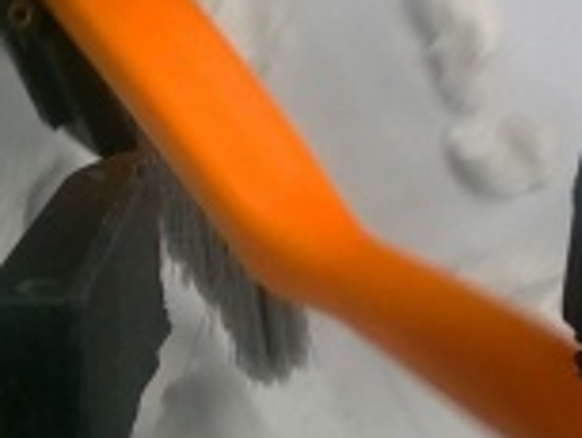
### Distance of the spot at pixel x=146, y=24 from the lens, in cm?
15.1

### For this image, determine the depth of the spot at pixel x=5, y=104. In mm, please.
290

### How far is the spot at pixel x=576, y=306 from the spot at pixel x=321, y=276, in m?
0.041

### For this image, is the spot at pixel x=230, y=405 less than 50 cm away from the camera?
yes

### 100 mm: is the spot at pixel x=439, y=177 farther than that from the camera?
yes

